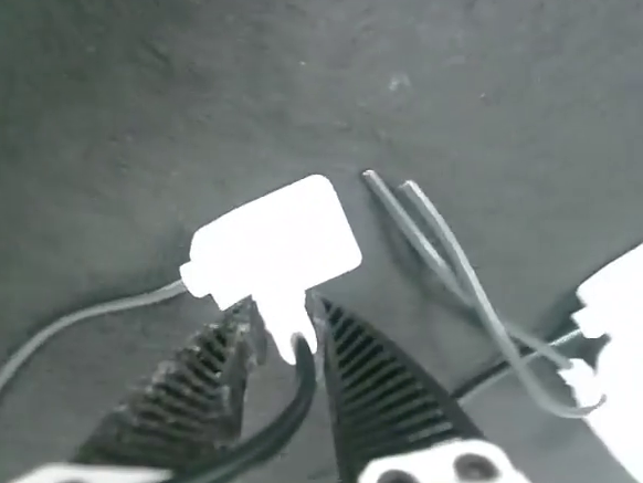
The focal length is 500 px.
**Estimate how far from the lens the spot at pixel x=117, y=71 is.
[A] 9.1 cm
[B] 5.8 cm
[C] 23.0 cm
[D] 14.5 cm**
D

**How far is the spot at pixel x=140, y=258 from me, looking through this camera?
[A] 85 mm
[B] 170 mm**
B

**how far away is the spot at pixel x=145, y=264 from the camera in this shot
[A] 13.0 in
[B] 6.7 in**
B

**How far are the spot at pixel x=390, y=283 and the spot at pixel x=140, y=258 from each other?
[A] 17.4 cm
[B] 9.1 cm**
B

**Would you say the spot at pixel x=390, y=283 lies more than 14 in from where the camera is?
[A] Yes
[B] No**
B

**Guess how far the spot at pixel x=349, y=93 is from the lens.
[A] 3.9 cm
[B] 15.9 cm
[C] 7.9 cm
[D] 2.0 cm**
B

